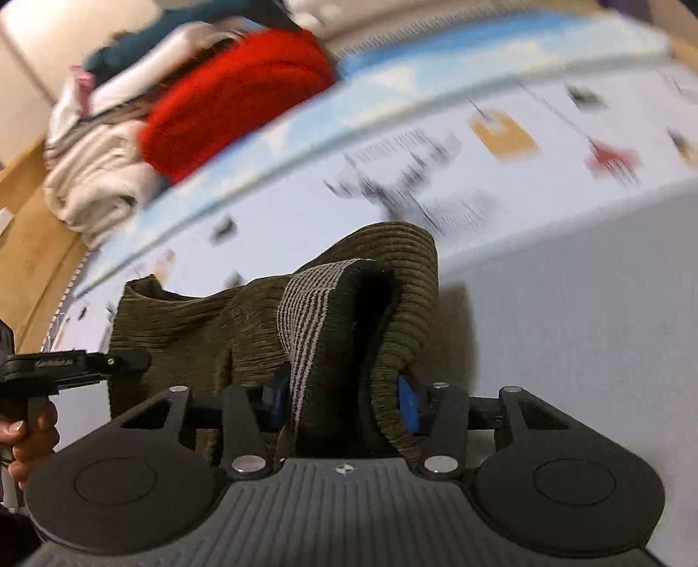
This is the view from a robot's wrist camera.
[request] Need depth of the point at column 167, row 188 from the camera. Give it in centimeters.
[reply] 84.6 centimeters.
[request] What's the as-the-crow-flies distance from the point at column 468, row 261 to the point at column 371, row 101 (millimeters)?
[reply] 443 millimeters.
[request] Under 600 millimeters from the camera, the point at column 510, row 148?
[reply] Yes.
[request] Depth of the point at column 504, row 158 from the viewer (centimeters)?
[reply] 31.3 centimeters.
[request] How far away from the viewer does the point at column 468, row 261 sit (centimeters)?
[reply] 26.2 centimeters.
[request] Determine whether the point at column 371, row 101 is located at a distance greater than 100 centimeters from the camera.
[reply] No.
